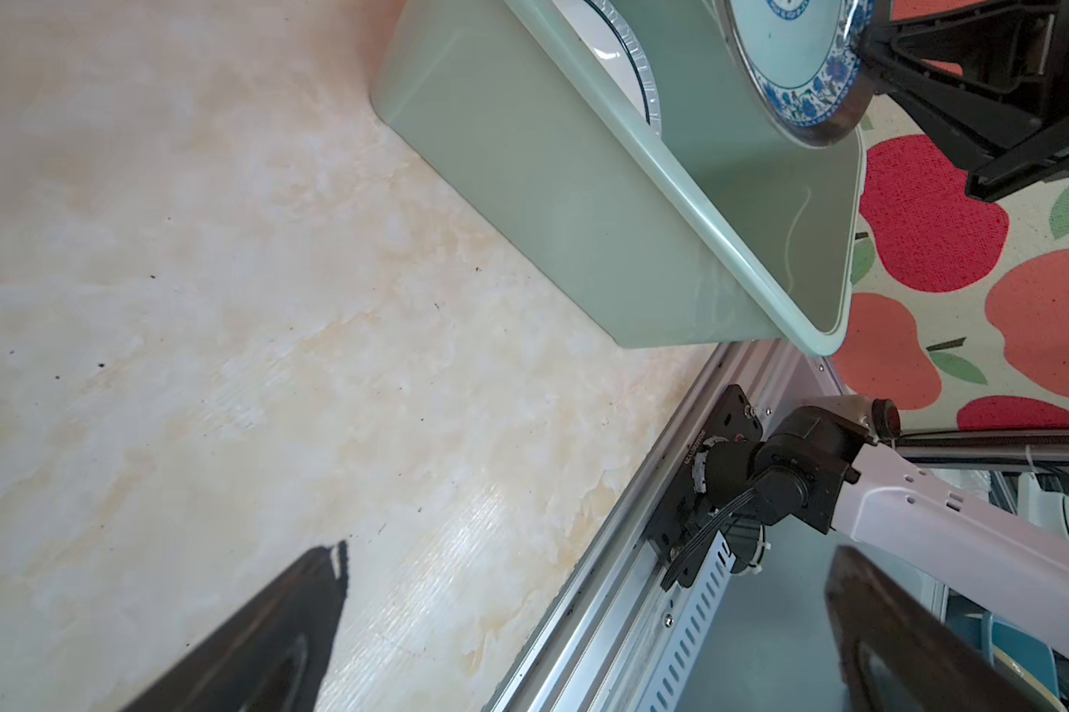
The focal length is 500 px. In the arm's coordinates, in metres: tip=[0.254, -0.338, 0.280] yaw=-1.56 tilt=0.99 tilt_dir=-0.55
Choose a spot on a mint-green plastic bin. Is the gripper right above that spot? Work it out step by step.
Mint-green plastic bin: at (690, 232)
Going straight down, the gripper lands at: (297, 496)
Error right in the picture ≈ 0.148 m
Error up in the picture ≈ 0.134 m
Picture right, in the arm's axes = (cos(yaw), sin(yaw)) = (cos(-1.56), sin(-1.56)) = (0.011, -1.000)
Picture up, in the arm's axes = (-sin(yaw), cos(yaw)) = (1.000, 0.011)
Move = error right × picture right + error up × picture up = 0.148 × (0.011, -1.000) + 0.134 × (1.000, 0.011) = (0.136, -0.147) m
New position = tip + move = (0.254, -0.338) + (0.136, -0.147) = (0.390, -0.485) m
Length of the move = √(0.136² + (-0.147)²) = 0.200 m
Lined up (within 0.02 m)? 0.200 ≥ 0.02, so no
